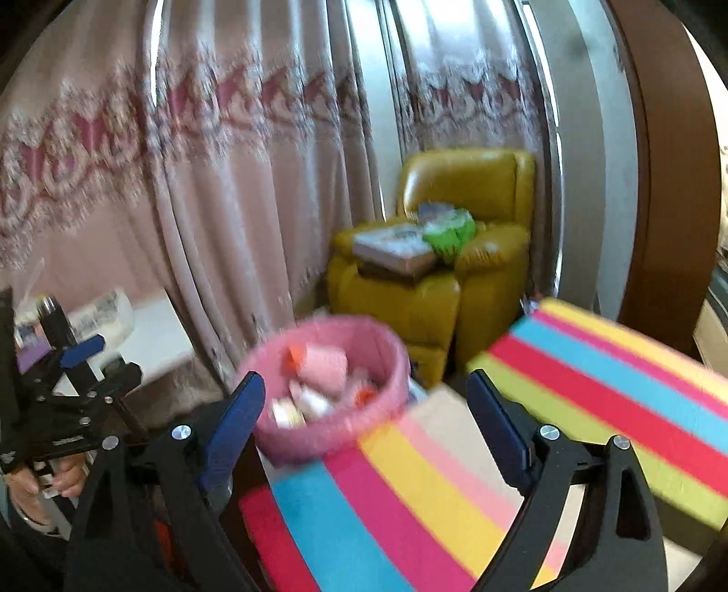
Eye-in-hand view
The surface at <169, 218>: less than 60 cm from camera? No.
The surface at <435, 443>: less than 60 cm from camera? Yes.
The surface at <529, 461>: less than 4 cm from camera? No.
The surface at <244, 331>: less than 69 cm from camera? No.
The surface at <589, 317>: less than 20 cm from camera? No.
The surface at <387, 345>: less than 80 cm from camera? Yes.
